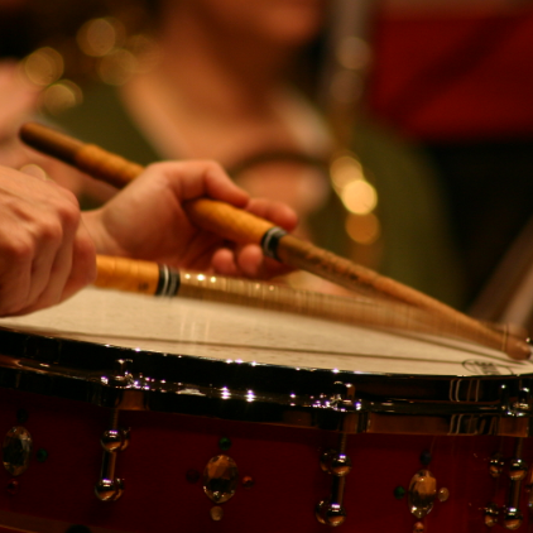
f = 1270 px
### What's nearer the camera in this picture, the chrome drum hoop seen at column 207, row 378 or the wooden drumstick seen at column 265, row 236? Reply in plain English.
Looking at the chrome drum hoop seen at column 207, row 378 and the wooden drumstick seen at column 265, row 236, what sits nearer the lens is the chrome drum hoop.

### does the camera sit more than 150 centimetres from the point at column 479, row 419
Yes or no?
No.

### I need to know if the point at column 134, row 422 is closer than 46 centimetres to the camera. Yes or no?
No.

